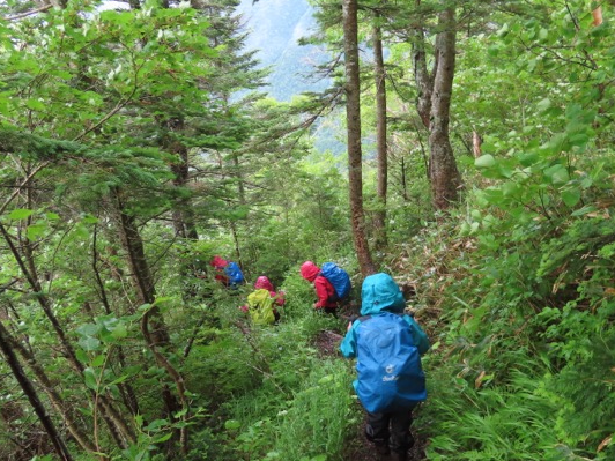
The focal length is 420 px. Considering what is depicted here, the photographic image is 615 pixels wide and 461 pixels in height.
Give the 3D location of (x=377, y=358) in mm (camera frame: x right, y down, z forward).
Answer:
(606, 1096, 3468)

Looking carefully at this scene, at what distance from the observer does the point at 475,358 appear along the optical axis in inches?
145

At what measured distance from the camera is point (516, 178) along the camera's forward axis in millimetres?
2176

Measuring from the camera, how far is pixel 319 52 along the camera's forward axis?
12456 millimetres

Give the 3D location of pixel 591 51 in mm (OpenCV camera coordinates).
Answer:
(1981, -1246, 2773)

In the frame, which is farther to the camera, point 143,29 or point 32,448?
point 32,448

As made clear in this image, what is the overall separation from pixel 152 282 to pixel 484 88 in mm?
7901

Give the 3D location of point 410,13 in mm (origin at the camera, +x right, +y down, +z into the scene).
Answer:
(1501, -3064, 6017)

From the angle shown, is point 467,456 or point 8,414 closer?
point 467,456

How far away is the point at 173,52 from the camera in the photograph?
402 cm

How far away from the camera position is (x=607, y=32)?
253 cm

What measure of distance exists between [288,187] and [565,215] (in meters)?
12.3

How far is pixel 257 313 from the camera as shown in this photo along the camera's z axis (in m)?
8.03

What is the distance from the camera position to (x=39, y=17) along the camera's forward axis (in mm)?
4176

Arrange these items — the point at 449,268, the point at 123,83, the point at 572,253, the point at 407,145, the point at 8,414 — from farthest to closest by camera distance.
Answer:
the point at 407,145 → the point at 449,268 → the point at 8,414 → the point at 123,83 → the point at 572,253

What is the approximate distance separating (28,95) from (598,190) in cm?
441

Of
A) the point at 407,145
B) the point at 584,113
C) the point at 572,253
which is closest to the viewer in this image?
the point at 584,113

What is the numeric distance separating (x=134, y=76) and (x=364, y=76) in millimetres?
6552

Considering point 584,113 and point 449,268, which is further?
point 449,268

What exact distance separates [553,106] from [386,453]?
3.05 metres

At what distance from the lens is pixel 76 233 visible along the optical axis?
3.29 metres

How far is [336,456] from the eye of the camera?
12.0 ft

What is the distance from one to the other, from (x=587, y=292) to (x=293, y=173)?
11.9 m
